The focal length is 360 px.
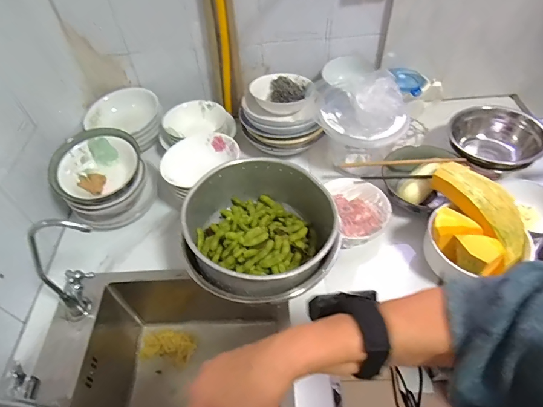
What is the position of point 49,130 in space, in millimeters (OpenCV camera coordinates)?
(-423, -139, 675)

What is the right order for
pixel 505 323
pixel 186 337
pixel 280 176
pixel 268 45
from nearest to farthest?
pixel 505 323
pixel 280 176
pixel 186 337
pixel 268 45

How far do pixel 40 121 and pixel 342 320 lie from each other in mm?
649

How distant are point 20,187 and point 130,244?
203 millimetres

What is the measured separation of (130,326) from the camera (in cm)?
73.2

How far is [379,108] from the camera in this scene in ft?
2.253

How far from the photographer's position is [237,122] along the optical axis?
808mm

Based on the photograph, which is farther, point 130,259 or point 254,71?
point 254,71

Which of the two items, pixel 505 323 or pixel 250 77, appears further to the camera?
pixel 250 77

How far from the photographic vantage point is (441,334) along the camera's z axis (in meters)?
0.283

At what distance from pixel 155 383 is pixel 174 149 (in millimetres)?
455

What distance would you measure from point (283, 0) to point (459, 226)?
0.558 m

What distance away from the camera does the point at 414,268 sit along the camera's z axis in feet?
2.070

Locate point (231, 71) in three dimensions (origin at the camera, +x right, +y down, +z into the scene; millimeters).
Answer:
(-90, -300, 818)

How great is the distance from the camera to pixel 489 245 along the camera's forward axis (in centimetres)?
52.8

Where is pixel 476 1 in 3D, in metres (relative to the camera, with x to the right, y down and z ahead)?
(0.435, -0.430, 0.781)

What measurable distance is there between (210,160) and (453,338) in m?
0.548

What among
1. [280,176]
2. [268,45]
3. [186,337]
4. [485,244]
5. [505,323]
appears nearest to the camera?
[505,323]

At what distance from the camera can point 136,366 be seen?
0.706 meters

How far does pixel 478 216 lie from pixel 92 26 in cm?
83.7

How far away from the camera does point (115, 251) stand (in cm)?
67.2

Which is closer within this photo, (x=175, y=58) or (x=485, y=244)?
(x=485, y=244)

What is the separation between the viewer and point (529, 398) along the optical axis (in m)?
0.247
